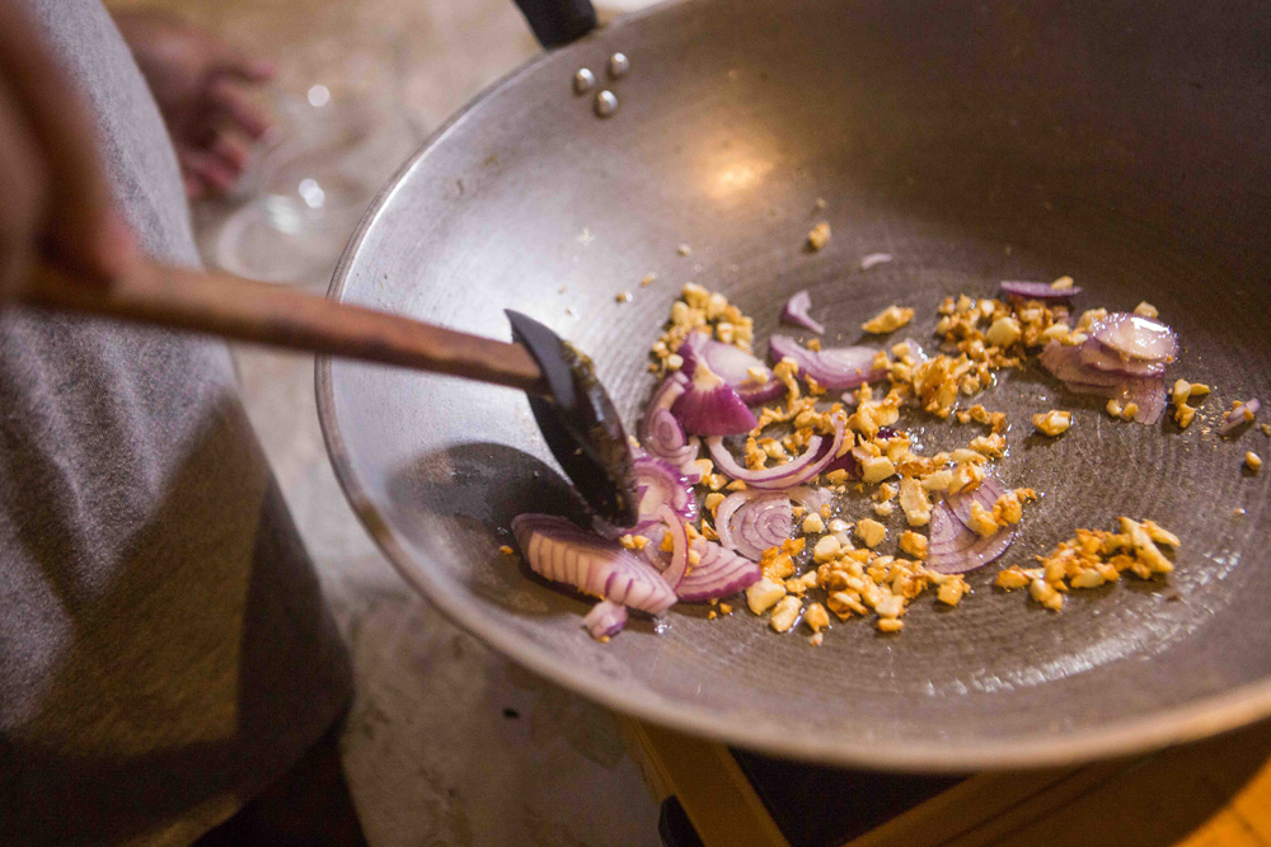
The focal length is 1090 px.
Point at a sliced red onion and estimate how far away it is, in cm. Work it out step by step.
Location: (590, 563)
Opposite edges: (512, 526), (674, 603)
Apparent span = √((674 - 512)² + (603 - 526)²) = 179 px
True span ≈ 4.8 cm
Distance = focal length · true span / apparent span = 1090 · 4.8 / 179 = 29.2 cm
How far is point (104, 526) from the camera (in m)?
0.284
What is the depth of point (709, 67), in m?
0.398
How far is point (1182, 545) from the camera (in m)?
0.296
